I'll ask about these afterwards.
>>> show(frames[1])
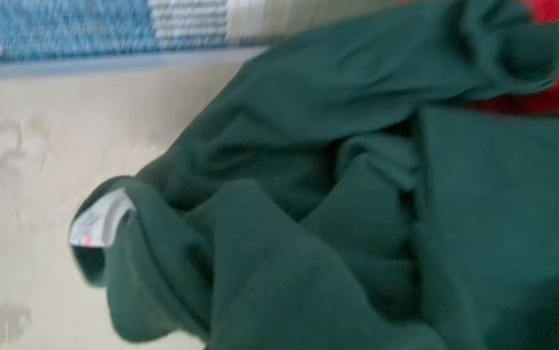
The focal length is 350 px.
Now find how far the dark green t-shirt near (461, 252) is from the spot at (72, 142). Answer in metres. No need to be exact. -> 0.29 meters
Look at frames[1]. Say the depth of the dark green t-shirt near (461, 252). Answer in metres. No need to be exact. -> 0.17 meters
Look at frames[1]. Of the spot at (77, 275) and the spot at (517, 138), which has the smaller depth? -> The spot at (517, 138)
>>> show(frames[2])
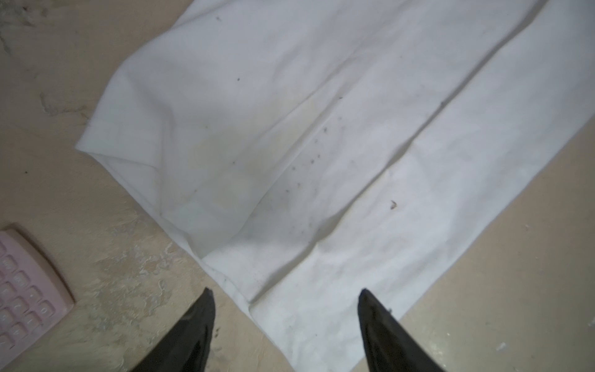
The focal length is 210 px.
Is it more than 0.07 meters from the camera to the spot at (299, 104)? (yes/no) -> Yes
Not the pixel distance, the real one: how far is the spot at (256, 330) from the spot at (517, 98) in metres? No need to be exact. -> 0.26 meters
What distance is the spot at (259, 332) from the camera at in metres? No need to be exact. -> 0.16 meters
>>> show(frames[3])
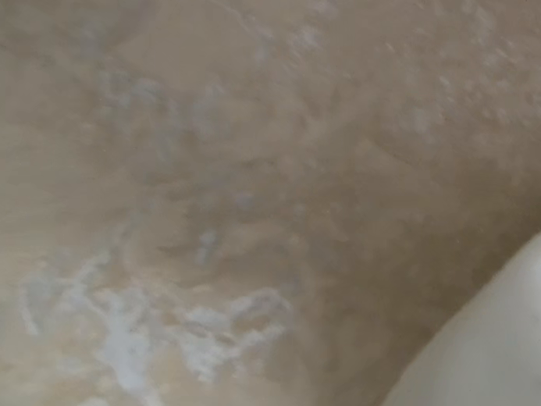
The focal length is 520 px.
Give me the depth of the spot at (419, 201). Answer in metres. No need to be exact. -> 0.14 meters
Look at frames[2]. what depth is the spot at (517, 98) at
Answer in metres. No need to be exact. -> 0.16 meters
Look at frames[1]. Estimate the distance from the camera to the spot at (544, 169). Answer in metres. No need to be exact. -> 0.18 meters
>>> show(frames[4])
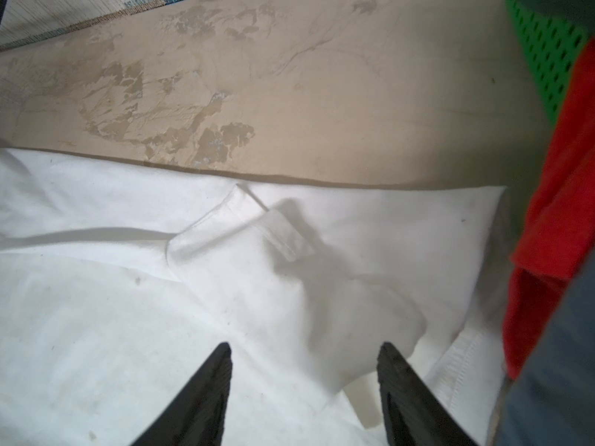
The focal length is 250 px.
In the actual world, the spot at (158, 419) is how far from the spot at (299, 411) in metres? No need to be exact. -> 0.13 meters
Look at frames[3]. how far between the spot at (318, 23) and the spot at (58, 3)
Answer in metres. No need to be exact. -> 0.06 meters
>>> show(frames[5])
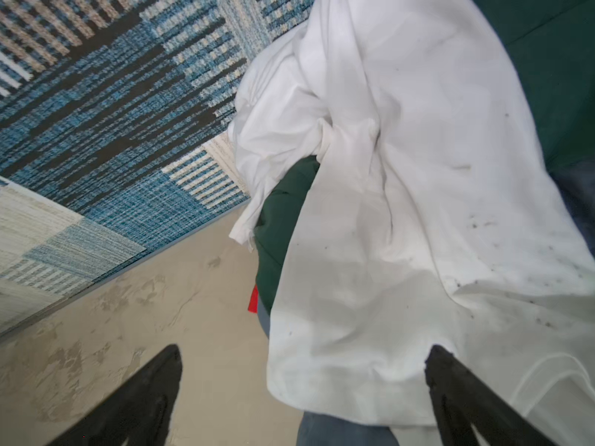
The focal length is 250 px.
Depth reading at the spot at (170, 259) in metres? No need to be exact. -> 0.43 meters
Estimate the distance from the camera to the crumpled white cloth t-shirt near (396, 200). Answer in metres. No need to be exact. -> 0.22 meters
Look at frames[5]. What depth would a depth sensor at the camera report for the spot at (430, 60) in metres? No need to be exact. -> 0.17 meters
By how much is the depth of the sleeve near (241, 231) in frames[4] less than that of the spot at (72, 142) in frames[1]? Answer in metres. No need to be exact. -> 0.10 meters
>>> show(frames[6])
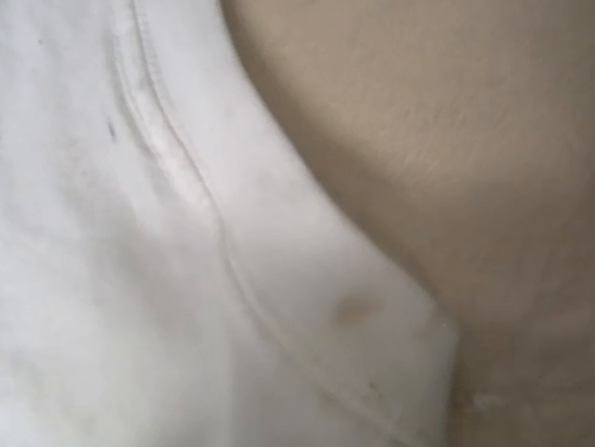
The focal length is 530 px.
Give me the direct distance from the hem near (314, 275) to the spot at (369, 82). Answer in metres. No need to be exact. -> 0.04 meters
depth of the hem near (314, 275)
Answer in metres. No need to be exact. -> 0.11 meters
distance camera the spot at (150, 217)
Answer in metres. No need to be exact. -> 0.12 meters
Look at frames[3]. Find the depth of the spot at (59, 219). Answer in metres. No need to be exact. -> 0.16 meters
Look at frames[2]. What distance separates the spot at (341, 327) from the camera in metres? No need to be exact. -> 0.16 meters
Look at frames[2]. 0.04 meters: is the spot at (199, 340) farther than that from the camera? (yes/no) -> Yes
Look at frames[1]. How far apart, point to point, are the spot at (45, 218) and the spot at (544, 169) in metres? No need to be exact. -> 0.33 meters
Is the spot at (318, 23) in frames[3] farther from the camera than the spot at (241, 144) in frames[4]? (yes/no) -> No
